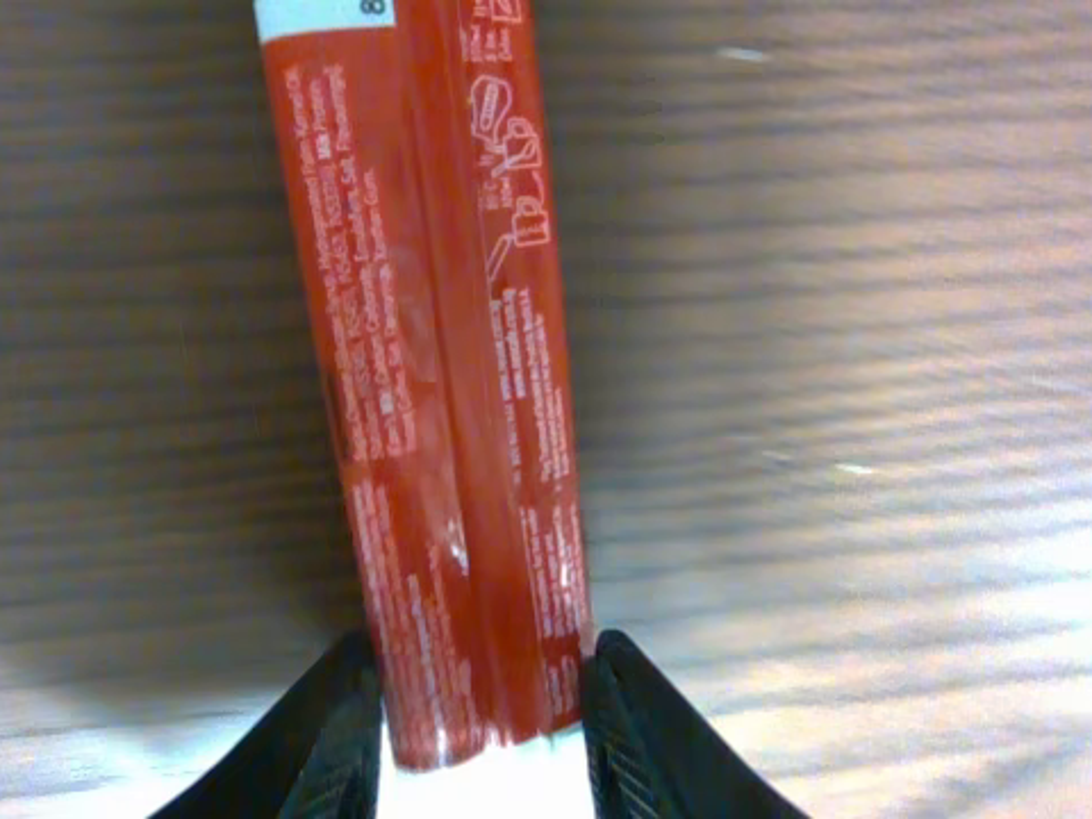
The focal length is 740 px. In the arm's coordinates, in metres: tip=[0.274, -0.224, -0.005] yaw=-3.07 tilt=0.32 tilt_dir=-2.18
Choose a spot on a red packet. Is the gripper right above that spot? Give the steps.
Red packet: pixel (403, 78)
Going straight down, the gripper lands at: (469, 672)
Error right in the image ~ -0.009 m
Error up in the image ~ 0.070 m
Image right, in the arm's axes = (cos(yaw), sin(yaw)) = (cos(-3.07), sin(-3.07)) = (-0.997, -0.072)
Image up, in the arm's axes = (-sin(yaw), cos(yaw)) = (0.072, -0.997)
Move = error right * image right + error up * image up = -0.009 * (-0.997, -0.072) + 0.070 * (0.072, -0.997) = (0.014, -0.069) m
Goal = tip + move = (0.274, -0.224) + (0.014, -0.069) = (0.288, -0.293) m
Distance to move = sqrt(0.014**2 + (-0.069)**2) = 0.070 m
Lined up (within 0.02 m)? 0.070 >= 0.02, so no
